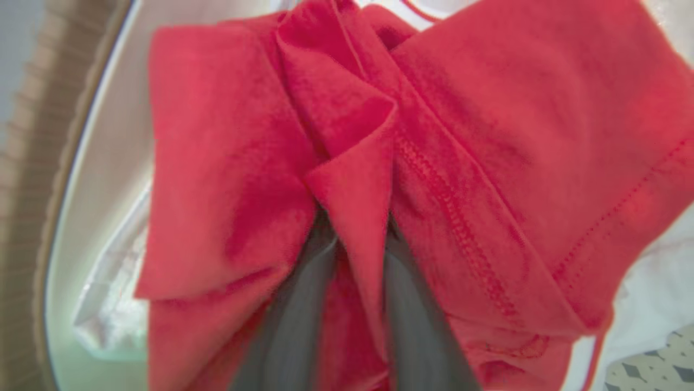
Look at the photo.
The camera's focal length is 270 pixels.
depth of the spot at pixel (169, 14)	19.1 cm
